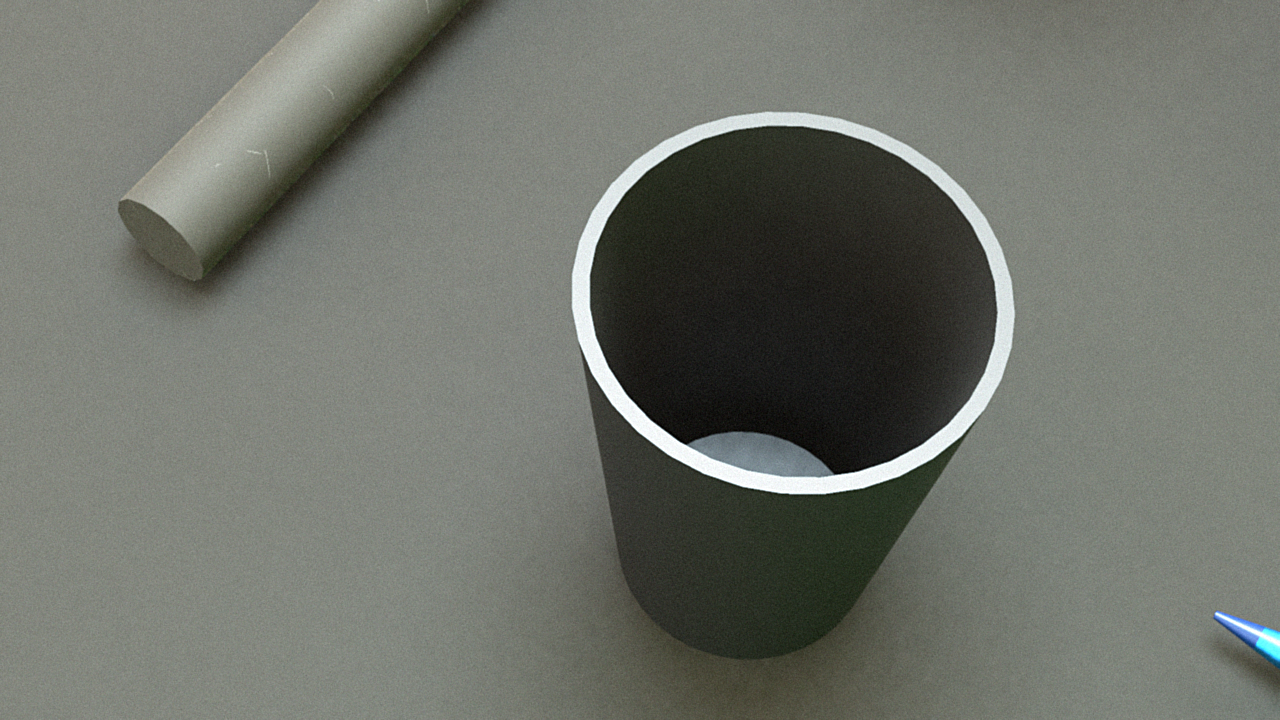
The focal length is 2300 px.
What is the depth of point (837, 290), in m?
0.462
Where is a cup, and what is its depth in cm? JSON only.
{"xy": [780, 366], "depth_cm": 48.8}
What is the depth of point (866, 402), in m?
0.479
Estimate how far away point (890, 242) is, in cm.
44.2
